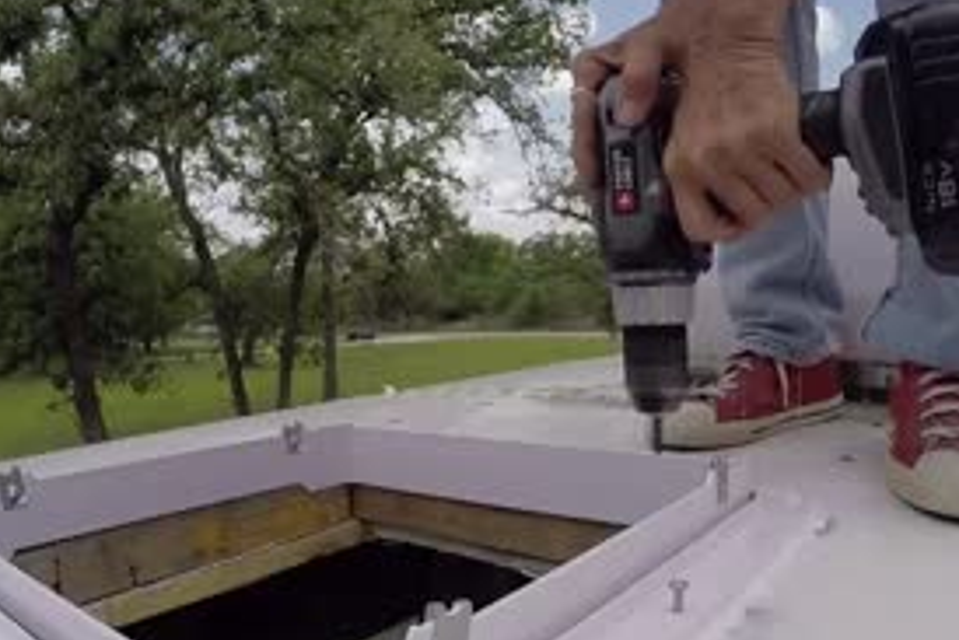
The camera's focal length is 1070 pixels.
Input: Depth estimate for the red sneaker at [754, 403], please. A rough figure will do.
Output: About 840 millimeters.
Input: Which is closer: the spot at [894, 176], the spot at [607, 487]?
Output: The spot at [894, 176].
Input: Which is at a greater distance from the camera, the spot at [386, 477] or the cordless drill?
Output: The spot at [386, 477].
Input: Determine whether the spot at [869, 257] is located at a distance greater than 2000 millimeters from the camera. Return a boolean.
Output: False
